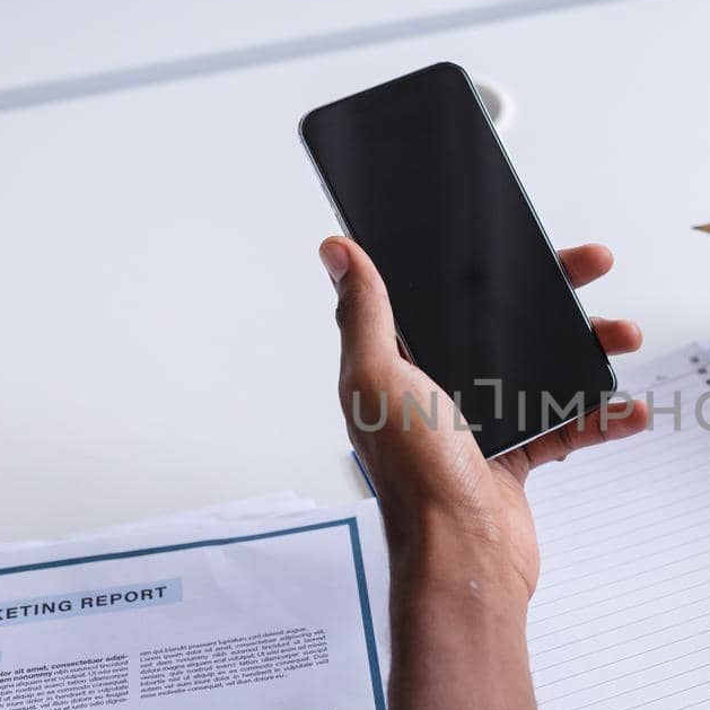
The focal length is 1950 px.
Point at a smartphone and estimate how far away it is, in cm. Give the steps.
Location: (461, 255)
Edge pixels: (367, 89), (554, 429)
Size in pixels = √((554 − 367)² + (429 − 89)²) = 388 px
Actual size ≈ 15.9 cm
Distance from the camera = focal length × actual size ÷ size in pixels = 1950 × 15.9 ÷ 388 = 79.9 cm
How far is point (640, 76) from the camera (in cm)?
102.7
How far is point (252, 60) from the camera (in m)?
1.019
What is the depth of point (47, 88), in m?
0.993
